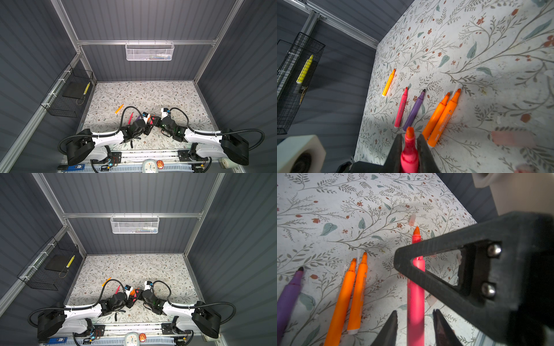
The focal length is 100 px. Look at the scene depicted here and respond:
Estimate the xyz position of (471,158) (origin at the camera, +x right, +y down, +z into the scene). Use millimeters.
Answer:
(93, 107, 148)

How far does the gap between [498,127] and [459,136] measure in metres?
0.057

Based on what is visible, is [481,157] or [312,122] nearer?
[481,157]

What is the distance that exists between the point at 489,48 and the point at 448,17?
0.480 ft

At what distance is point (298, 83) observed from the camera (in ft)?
1.226

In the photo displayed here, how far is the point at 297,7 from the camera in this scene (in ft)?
1.722

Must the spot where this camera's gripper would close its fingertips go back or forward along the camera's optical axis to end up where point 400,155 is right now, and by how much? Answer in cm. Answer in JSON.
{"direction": "back", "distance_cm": 2.7}

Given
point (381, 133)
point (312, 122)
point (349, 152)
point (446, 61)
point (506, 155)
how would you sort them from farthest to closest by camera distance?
point (349, 152), point (312, 122), point (381, 133), point (446, 61), point (506, 155)

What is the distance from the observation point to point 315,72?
1.726 ft

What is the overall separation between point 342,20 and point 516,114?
882 mm

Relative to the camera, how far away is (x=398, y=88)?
0.359 metres

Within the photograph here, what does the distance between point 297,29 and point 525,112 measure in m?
0.890

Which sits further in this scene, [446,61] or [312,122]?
[312,122]

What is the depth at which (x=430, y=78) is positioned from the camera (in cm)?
25.2

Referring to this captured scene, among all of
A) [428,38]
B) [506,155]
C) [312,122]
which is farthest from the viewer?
[312,122]

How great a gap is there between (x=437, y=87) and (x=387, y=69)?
1.060ft

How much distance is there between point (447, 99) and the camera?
0.640ft

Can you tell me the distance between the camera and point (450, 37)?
0.236 metres

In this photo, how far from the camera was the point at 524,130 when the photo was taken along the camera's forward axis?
116 mm

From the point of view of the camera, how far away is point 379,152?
0.348 meters

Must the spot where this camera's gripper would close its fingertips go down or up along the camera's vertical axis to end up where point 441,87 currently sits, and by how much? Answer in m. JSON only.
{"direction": "up", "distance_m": 0.044}

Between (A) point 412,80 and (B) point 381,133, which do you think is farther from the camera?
(B) point 381,133

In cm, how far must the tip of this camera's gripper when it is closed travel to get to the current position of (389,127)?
27.1

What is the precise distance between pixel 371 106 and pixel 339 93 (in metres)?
0.235

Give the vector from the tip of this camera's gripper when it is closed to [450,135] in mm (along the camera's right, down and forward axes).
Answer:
(75, 39, 86)

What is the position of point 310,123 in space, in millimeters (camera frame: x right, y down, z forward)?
(-496, 181, 481)

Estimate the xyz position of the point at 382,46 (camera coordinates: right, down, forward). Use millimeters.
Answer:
(-183, -230, 638)
